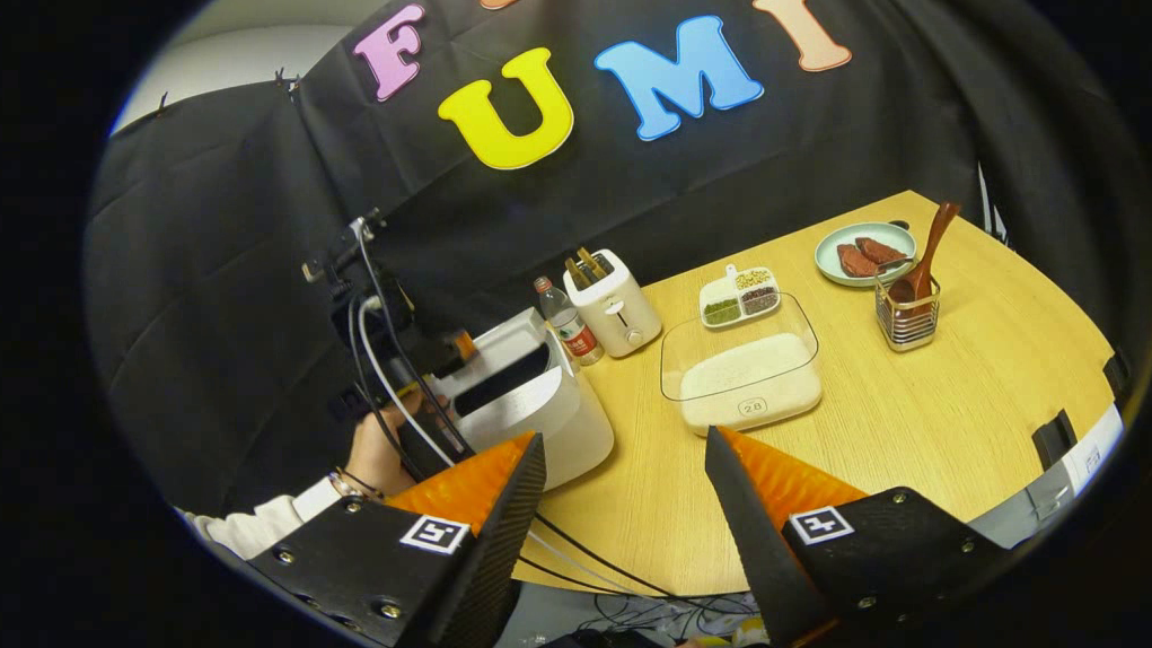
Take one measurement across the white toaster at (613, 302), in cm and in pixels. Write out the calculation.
Real span ≈ 12.4 cm
Edge pixels: (585, 321), (639, 286)
Apparent span = sqrt((639 - 585)^2 + (321 - 286)^2) = 64 px
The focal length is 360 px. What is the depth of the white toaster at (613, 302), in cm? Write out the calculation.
Depth = focal length * real span / apparent span = 360 * 12.4 / 64 = 69.8 cm
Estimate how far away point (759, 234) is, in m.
0.898
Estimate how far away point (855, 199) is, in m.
0.801
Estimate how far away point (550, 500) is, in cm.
45.7
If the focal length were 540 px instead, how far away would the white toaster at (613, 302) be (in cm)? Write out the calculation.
Depth = focal length * real span / apparent span = 540 * 12.4 / 64 = 104.6 cm
